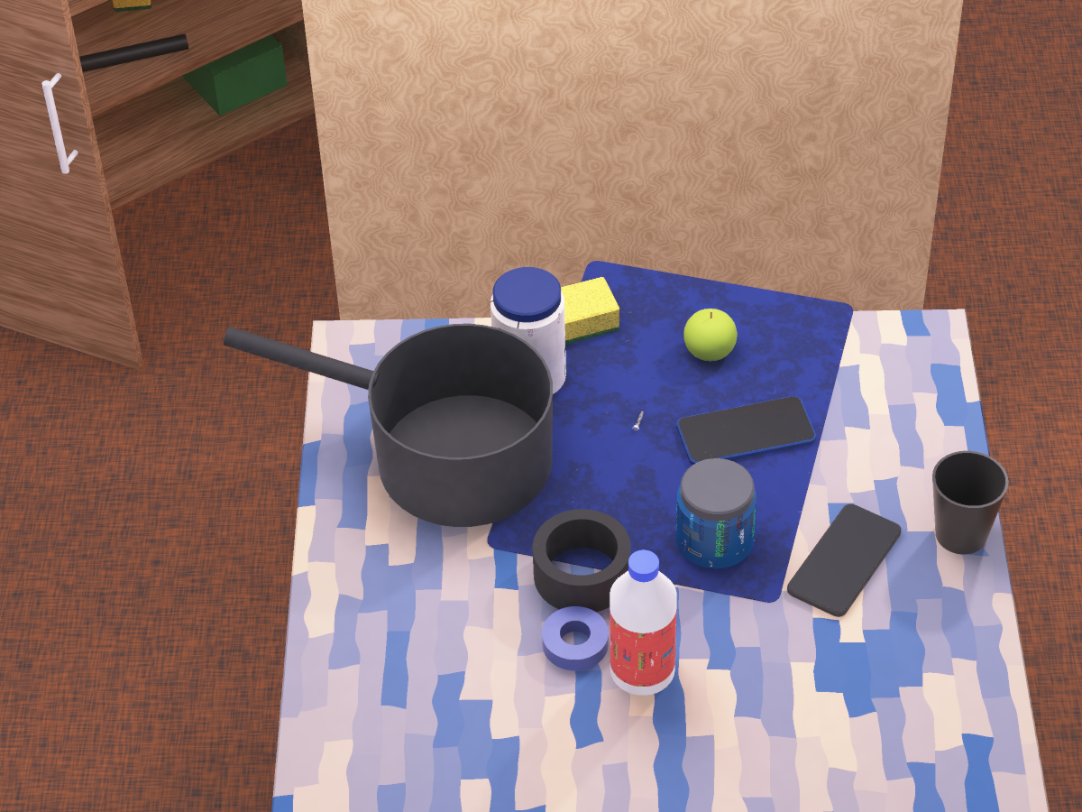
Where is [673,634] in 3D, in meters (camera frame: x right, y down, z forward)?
(0.134, 0.230, 2.466)

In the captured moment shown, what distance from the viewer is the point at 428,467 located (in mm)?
2595

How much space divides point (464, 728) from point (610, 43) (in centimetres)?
91.5

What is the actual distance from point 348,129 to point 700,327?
0.566 m

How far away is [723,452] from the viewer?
2.715m

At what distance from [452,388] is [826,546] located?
0.467 metres

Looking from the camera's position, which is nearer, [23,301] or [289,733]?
[289,733]

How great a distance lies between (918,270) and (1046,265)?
620 mm

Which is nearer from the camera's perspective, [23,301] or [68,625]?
[68,625]

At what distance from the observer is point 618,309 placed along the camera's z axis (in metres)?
2.830

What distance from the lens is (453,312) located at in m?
3.304

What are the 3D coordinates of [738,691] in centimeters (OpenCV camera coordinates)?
(20.2, 29.2, 250.9)

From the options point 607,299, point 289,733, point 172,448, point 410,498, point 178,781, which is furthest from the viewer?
point 172,448

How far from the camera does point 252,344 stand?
266.5 cm

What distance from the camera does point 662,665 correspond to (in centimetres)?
248.0

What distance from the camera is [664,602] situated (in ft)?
7.937

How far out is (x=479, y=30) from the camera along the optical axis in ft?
9.665
